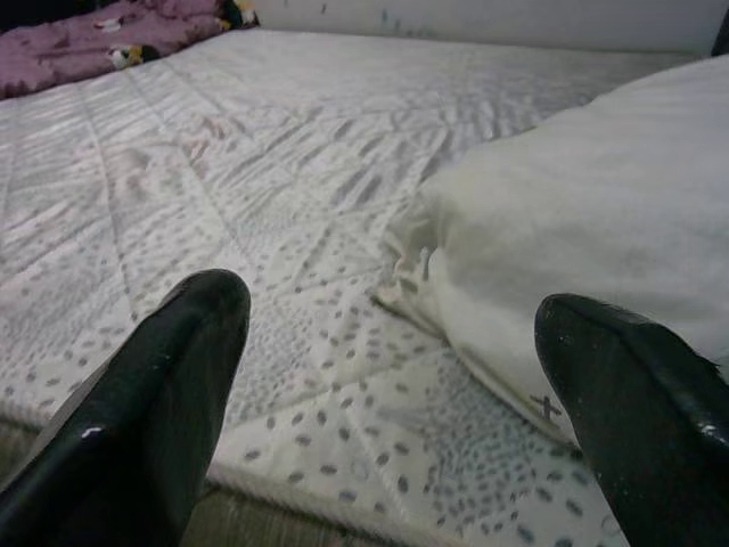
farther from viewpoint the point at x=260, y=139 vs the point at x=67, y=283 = The point at x=260, y=139.
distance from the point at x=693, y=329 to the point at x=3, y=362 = 39.4cm.
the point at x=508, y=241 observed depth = 26.5cm.
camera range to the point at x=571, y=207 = 24.6cm.
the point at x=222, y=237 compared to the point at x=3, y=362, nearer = The point at x=3, y=362.
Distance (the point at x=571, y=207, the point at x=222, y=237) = 30.8cm.
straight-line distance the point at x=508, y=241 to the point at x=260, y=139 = 47.8cm.
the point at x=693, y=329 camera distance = 19.2cm.
